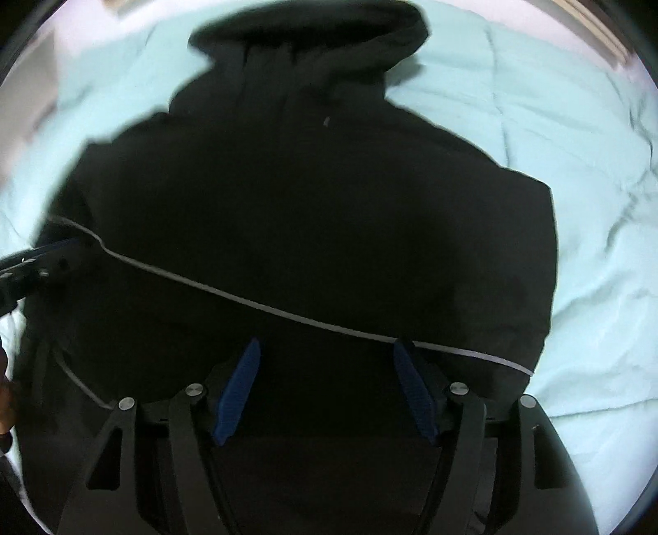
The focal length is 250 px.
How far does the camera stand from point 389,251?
0.134 metres

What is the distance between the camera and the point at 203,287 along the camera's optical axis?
0.437 ft

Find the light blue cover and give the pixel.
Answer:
(576, 144)

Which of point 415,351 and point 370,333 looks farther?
point 370,333

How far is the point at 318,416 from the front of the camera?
0.115 m

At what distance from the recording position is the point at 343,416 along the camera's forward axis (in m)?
0.114

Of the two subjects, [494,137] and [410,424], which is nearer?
[410,424]

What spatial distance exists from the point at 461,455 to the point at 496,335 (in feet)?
0.310

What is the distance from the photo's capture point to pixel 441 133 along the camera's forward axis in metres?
0.157

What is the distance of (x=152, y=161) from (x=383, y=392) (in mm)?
237

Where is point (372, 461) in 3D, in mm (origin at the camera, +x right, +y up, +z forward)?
(23, -99, 107)

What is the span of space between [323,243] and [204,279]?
0.234ft

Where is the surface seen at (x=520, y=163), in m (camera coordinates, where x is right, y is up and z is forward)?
(0.178, 0.103, 0.169)

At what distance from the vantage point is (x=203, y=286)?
133 mm

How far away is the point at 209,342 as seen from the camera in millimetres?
124

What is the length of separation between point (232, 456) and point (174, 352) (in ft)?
0.224

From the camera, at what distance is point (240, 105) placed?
0.169 m

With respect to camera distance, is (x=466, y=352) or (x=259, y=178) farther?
(x=259, y=178)
